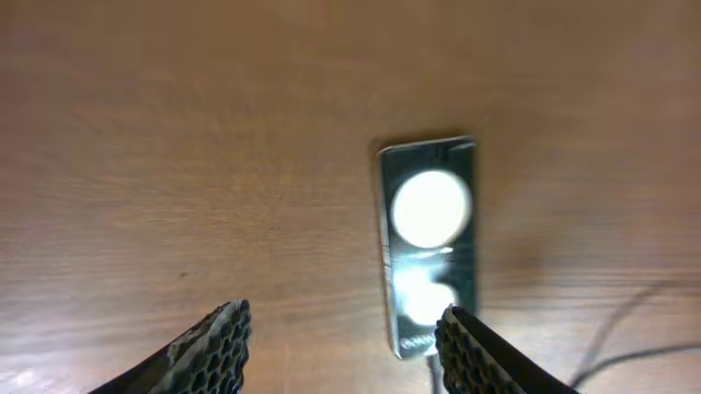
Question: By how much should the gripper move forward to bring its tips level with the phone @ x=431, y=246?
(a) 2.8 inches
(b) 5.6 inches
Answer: b

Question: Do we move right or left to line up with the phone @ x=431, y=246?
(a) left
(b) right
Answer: b

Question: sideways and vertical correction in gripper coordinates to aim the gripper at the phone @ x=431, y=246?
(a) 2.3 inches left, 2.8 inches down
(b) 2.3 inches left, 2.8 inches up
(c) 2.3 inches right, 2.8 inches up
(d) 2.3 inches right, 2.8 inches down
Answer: d

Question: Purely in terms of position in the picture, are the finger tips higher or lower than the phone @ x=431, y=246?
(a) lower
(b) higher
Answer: a

